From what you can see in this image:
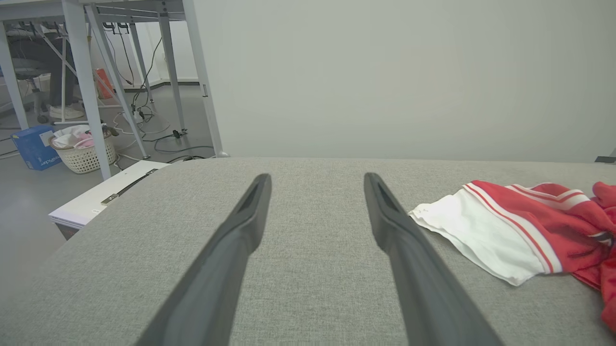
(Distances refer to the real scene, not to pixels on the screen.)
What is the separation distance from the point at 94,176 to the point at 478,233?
1.46 m

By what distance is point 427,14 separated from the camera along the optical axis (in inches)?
19.89

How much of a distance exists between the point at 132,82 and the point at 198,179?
257.6 cm

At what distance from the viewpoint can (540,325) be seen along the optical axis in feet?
0.62

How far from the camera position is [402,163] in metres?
0.45

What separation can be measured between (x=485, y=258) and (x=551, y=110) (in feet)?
2.00

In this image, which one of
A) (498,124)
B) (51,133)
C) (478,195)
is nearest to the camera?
(478,195)

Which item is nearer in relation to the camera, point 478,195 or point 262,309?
point 262,309

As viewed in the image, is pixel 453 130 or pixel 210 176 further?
pixel 453 130

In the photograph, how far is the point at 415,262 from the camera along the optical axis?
0.06 m

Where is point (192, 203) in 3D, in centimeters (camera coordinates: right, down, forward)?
(-16.9, 5.7, 34.6)

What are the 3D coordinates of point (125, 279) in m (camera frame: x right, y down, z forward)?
(-0.190, 0.121, 0.238)

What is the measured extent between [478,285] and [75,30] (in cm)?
120.8

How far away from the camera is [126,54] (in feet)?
6.94

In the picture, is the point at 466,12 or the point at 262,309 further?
the point at 466,12

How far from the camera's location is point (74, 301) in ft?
0.72

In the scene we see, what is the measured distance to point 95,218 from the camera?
0.35 meters

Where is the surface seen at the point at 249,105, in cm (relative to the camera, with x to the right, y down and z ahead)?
(-16.3, -17.1, 66.5)

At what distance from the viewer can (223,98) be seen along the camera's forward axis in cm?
66.7

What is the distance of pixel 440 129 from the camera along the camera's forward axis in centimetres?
63.3

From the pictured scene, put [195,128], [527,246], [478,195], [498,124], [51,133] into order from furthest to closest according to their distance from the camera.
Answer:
[195,128]
[51,133]
[498,124]
[478,195]
[527,246]

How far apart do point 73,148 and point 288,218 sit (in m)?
1.30

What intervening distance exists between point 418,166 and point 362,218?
0.20m
